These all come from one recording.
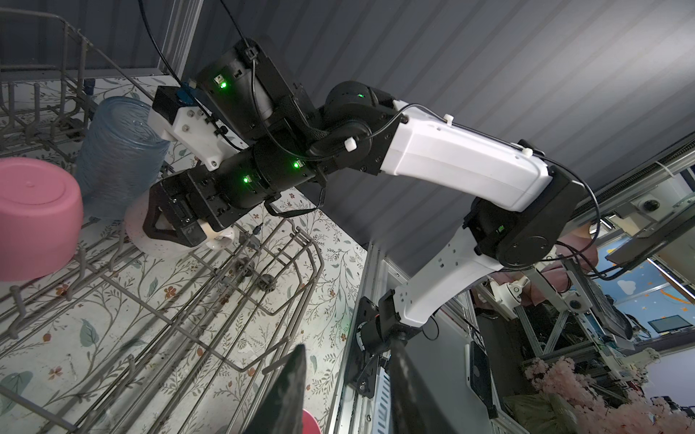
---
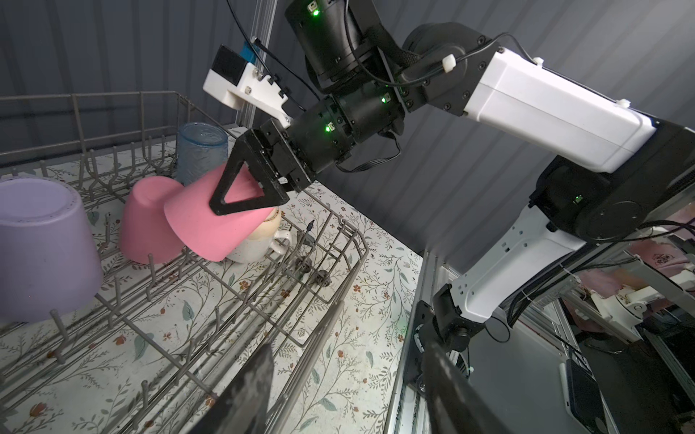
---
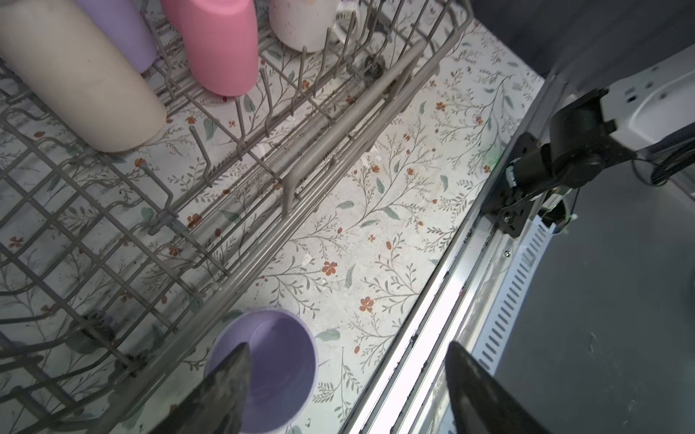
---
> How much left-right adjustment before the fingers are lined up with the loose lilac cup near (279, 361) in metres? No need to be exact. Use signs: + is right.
-0.07
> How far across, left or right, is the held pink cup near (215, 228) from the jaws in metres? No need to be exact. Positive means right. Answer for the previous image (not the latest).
-0.13
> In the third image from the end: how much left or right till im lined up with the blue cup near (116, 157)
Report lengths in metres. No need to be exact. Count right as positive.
-0.27
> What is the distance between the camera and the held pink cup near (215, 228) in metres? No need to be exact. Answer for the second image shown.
0.25
